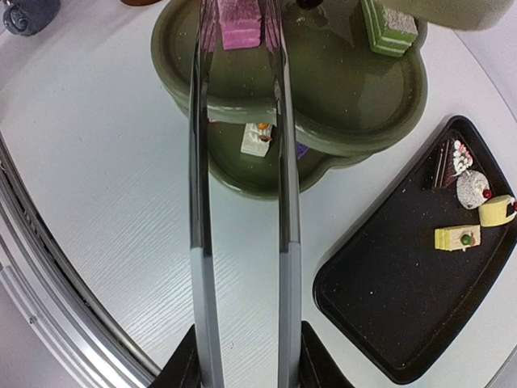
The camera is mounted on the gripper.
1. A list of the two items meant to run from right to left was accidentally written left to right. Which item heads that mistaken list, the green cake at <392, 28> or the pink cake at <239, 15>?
the pink cake
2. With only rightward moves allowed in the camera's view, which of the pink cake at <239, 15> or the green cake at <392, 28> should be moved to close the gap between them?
the pink cake
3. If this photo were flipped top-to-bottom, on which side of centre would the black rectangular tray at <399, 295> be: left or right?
right
